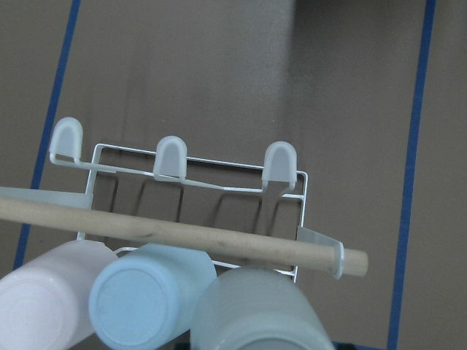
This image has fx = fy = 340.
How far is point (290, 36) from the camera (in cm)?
37.8
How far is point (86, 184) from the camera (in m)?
0.368
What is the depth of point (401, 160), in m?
0.357
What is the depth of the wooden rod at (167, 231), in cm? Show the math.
Real size ≈ 1.3 cm
Endpoints: (165, 244), (169, 221)
Size in the image = √((169 - 165)² + (244 - 221)²) = 23 px
Distance from the camera = focal length × real size / size in the image = 340 × 1.3 / 23 = 19.2 cm
